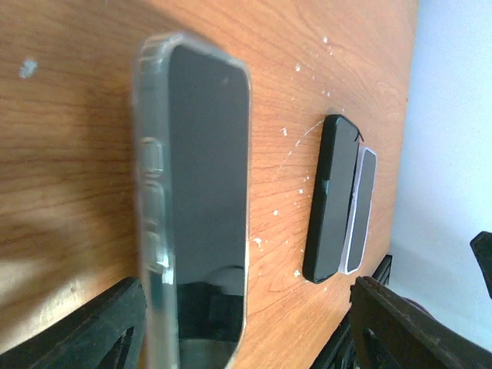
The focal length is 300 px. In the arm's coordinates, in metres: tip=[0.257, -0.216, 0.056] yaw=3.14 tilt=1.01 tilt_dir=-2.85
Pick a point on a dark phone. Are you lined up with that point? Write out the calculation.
Dark phone: pixel (339, 147)
Where the gripper would land if lowered straight down: (177, 270)
Gap right in the picture ≈ 0.197 m
Gap up in the picture ≈ 0.035 m
Picture right, in the arm's axes = (cos(yaw), sin(yaw)) = (cos(3.14), sin(3.14)) = (-1.000, 0.002)
Picture up, in the arm's axes = (-sin(yaw), cos(yaw)) = (-0.002, -1.000)
Move = gap right × picture right + gap up × picture up = 0.197 × (-1.000, 0.002) + 0.035 × (-0.002, -1.000) = (-0.197, -0.035) m
New position = tip + move = (0.257, -0.216) + (-0.197, -0.035) = (0.060, -0.251) m
Length of the move = √((-0.197)² + (-0.035)²) = 0.200 m
Lined up (within 0.02 m)? 0.200 ≥ 0.02, so no
